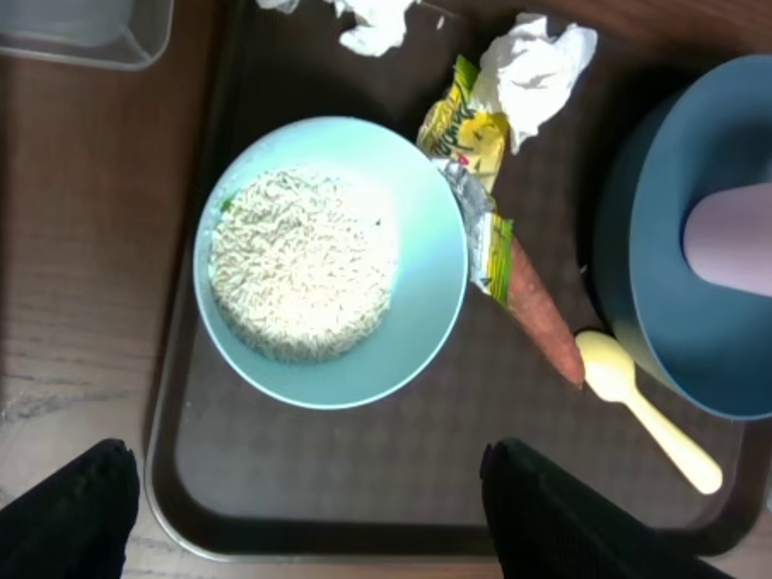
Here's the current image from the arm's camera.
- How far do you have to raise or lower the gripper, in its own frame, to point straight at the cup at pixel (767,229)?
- 3.4 centimeters down
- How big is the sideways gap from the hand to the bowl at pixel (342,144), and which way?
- 1.6 centimeters right
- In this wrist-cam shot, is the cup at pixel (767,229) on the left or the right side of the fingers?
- Right
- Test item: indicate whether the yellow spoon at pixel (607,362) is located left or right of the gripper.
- Right
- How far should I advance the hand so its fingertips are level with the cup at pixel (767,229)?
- 19.9 centimeters
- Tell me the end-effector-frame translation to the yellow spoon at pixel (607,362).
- 17.4 centimeters right, 11.4 centimeters down, 19.3 centimeters forward
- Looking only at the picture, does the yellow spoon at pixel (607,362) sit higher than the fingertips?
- Yes
